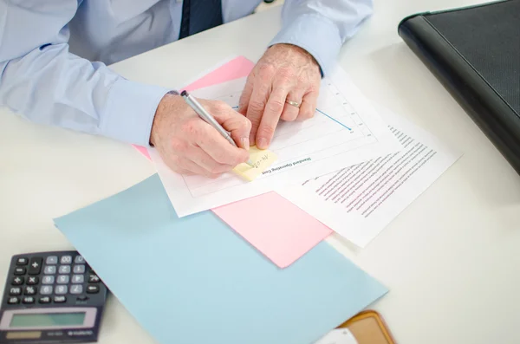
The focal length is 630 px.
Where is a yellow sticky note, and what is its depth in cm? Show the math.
Position in the image: (257, 163)
Endpoints: (239, 175), (271, 152)
Apparent size = √((271 − 239)² + (175 − 152)²) = 39 px
Physical size ≈ 5.0 cm
Depth = focal length × physical size ÷ apparent size = 630 × 5.0 ÷ 39 = 80.8 cm
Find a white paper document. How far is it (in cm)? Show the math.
Position in the image: (291, 145)
Endpoints: (166, 191), (380, 117)
Apparent size = √((380 − 166)² + (191 − 117)²) = 226 px
Physical size ≈ 29.3 cm
Depth = focal length × physical size ÷ apparent size = 630 × 29.3 ÷ 226 = 81.7 cm
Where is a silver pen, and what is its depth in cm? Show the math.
Position in the image: (209, 120)
Endpoints: (182, 91), (254, 166)
Apparent size = √((254 − 182)² + (166 − 91)²) = 104 px
Physical size ≈ 12.5 cm
Depth = focal length × physical size ÷ apparent size = 630 × 12.5 ÷ 104 = 75.7 cm
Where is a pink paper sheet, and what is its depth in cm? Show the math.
Position in the image: (269, 207)
Endpoints: (210, 72), (289, 264)
Apparent size = √((289 − 210)² + (264 − 72)²) = 208 px
Physical size ≈ 24.6 cm
Depth = focal length × physical size ÷ apparent size = 630 × 24.6 ÷ 208 = 74.5 cm
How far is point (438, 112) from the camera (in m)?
0.861
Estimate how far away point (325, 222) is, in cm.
74.8
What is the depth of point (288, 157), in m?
0.810
